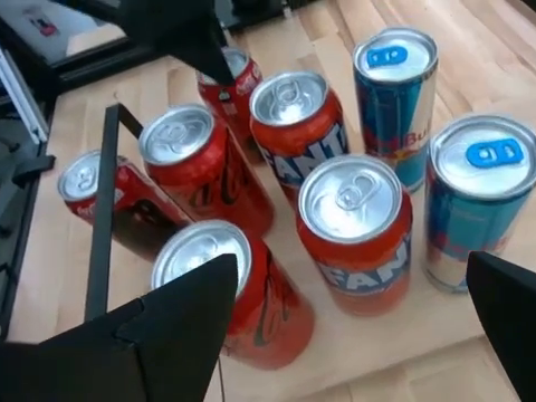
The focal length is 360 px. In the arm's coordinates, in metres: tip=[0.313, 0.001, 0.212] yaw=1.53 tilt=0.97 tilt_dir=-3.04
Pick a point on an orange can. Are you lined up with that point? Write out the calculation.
Orange can: at (296, 109)
Going straight down, the gripper lands at: (389, 380)
Offset right in the picture ~ -0.039 m
Offset up in the picture ~ 0.139 m
Picture right, in the arm's axes = (cos(yaw), sin(yaw)) = (cos(1.53), sin(1.53)) = (0.041, 0.999)
Picture up, in the arm's axes = (-sin(yaw), cos(yaw)) = (-0.999, 0.041)
Move = offset right * picture right + offset up * picture up = -0.039 * (0.041, 0.999) + 0.139 * (-0.999, 0.041) = (-0.140, -0.033) m
Goal = tip + move = (0.313, 0.001) + (-0.140, -0.033) = (0.173, -0.032) m
Length of the move = sqrt((-0.140)**2 + (-0.033)**2) = 0.144 m
Lined up (within 0.02 m)? 0.144 >= 0.02, so no
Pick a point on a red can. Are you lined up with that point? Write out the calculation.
Red can: at (197, 166)
Going straight down, the gripper lands at: (389, 380)
Offset right in the picture ~ -0.106 m
Offset up in the picture ~ 0.107 m
Picture right, in the arm's axes = (cos(yaw), sin(yaw)) = (cos(1.53), sin(1.53)) = (0.041, 0.999)
Picture up, in the arm's axes = (-sin(yaw), cos(yaw)) = (-0.999, 0.041)
Move = offset right * picture right + offset up * picture up = -0.106 * (0.041, 0.999) + 0.107 * (-0.999, 0.041) = (-0.111, -0.102) m
Goal = tip + move = (0.313, 0.001) + (-0.111, -0.102) = (0.202, -0.101) m
Length of the move = sqrt((-0.111)**2 + (-0.102)**2) = 0.151 m
Lined up (within 0.02 m)? 0.151 >= 0.02, so no
